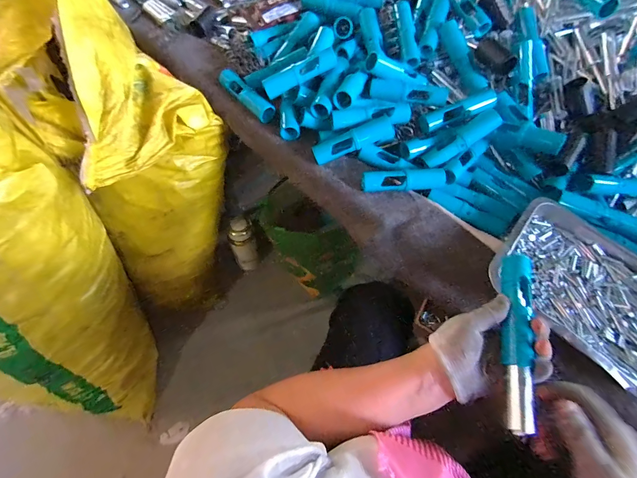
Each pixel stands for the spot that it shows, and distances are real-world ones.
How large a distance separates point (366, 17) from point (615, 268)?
53.7 cm

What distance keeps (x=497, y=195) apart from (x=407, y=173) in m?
0.161

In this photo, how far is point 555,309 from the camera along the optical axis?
409mm

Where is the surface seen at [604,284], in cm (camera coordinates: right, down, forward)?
(37.6, 6.0, 41.9)

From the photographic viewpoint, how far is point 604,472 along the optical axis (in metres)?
0.275

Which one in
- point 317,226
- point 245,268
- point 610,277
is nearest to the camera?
point 610,277

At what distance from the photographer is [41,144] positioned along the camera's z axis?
48.9 centimetres

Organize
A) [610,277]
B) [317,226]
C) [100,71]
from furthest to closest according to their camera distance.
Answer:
[317,226] > [100,71] > [610,277]

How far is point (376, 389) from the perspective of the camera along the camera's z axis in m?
0.334

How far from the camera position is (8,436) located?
2.808 ft

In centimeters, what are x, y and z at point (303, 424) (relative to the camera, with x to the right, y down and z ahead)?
(-1.5, 18.9, 32.6)

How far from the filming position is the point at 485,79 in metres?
0.528

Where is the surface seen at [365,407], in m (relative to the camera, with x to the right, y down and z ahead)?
(0.048, 0.174, 0.329)

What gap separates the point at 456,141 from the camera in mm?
480

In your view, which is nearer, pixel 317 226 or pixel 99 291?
pixel 99 291

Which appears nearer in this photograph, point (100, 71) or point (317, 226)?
point (100, 71)

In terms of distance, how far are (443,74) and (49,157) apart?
2.134 ft

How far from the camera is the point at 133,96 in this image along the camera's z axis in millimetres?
503

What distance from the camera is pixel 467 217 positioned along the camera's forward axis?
1.578 feet

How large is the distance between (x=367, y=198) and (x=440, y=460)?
326 mm

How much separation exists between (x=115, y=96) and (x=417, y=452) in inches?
24.37

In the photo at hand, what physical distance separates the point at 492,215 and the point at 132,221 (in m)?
0.664

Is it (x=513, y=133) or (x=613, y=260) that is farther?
(x=513, y=133)
